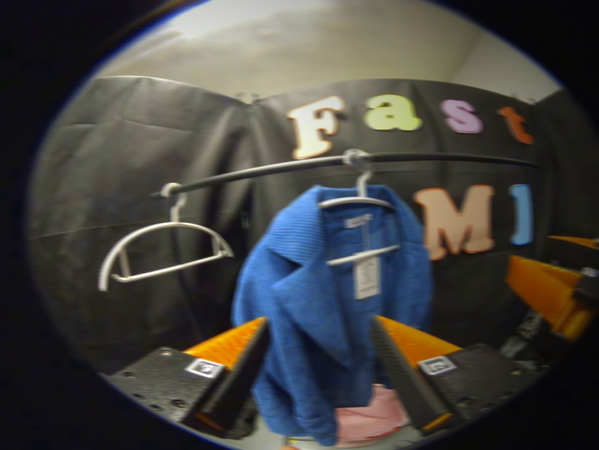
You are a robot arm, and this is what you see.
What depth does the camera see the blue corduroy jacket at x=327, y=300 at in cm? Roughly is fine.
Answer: 19 cm or so.
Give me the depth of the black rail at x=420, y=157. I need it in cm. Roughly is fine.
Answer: Approximately 27 cm.
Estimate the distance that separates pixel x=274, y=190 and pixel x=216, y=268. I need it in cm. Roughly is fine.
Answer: My estimate is 44 cm.
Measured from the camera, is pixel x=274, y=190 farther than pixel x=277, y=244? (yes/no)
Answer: Yes
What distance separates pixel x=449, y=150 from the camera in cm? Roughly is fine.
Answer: 55 cm, roughly.
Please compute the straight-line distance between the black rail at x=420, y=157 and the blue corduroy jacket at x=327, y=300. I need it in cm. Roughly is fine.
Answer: roughly 29 cm
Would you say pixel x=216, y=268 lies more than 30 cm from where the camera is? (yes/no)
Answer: Yes
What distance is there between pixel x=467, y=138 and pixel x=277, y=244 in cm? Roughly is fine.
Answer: Somewhere around 86 cm.
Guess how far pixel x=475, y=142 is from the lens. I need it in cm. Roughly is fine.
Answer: Estimated at 50 cm.
